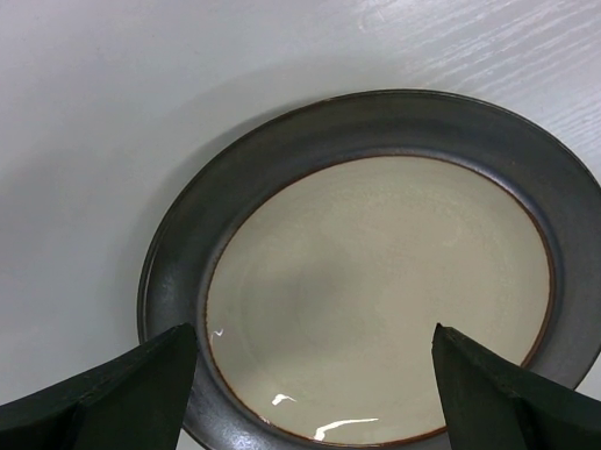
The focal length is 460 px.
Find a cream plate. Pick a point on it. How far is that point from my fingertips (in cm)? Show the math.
Where the fingertips would meet: pixel (312, 336), depth ≈ 14.9 cm
Cream plate: pixel (335, 281), depth ≈ 21.9 cm
Forward = object depth - fingertip depth = 21.9 - 14.9 = 7.0 cm
Right of the fingertips ≈ 0.8 cm
Down from the fingertips ≈ -1.7 cm
Straight-line distance = √(forward² + right² + down²) = √(7.0² + 0.8² + (-1.7)²) = 7.2 cm
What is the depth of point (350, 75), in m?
0.180
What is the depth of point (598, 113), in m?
0.196
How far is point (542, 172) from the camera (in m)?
0.183
